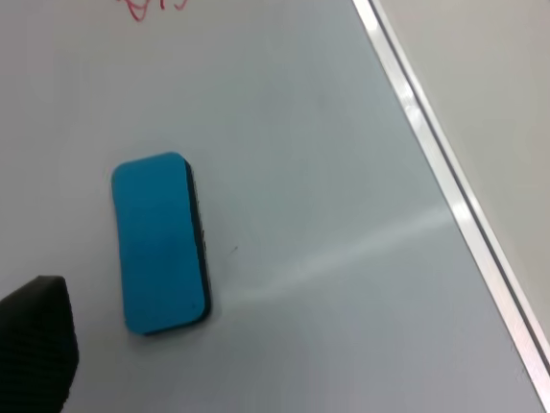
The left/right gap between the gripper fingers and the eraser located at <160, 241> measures 9.6cm left.
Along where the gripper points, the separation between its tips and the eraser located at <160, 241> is 24.8cm.
